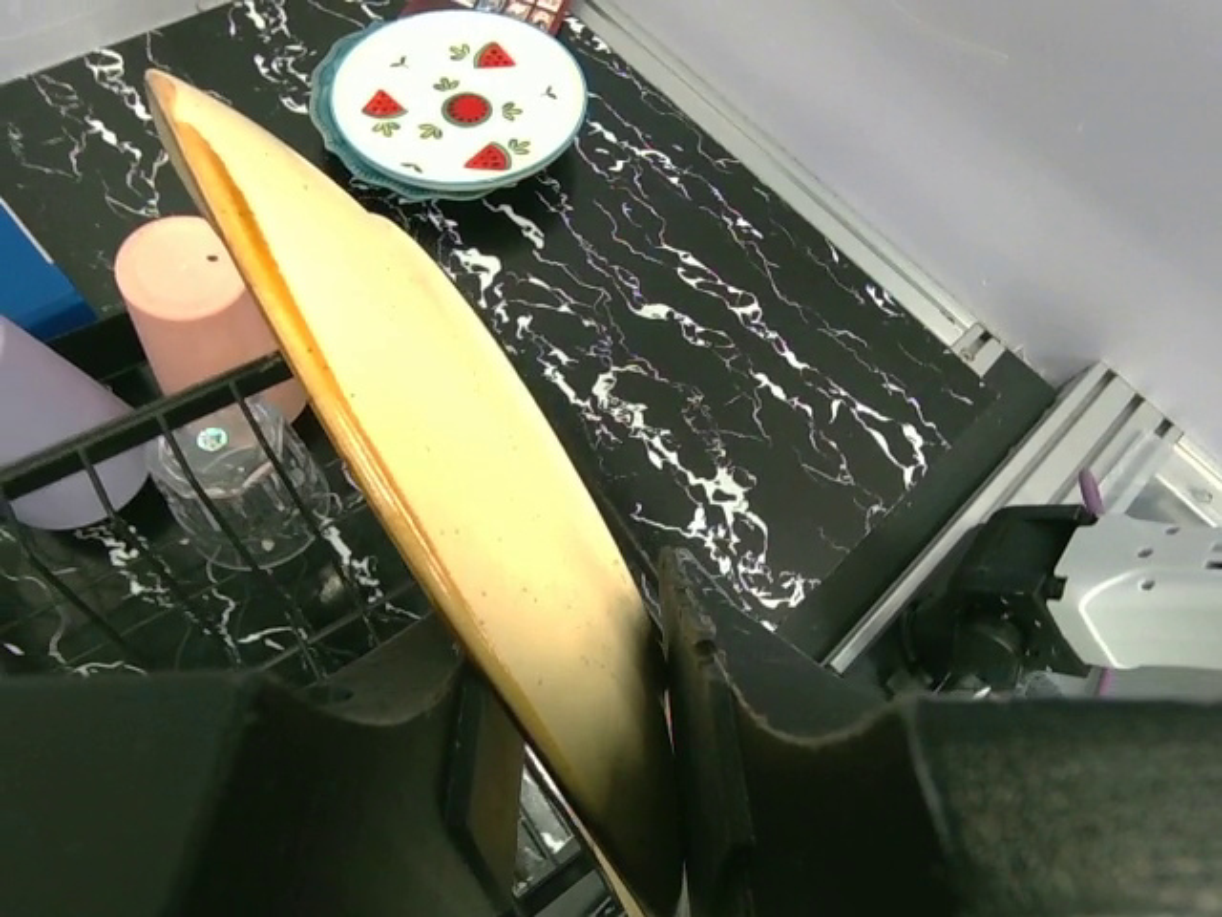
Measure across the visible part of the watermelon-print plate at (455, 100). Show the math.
True size ≈ 20.6 cm
Opposite edges: (330, 124), (582, 77)
Size in pixels = √((582 - 330)² + (124 - 77)²) = 256 px
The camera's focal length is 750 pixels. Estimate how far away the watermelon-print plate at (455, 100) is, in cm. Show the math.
Depth = focal length · true size / size in pixels = 750 · 20.6 / 256 = 60.4 cm
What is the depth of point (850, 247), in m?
0.652
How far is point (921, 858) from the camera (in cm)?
3.0
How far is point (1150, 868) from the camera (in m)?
0.030
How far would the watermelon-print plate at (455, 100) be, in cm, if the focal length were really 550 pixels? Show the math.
Depth = focal length · true size / size in pixels = 550 · 20.6 / 256 = 44.3 cm
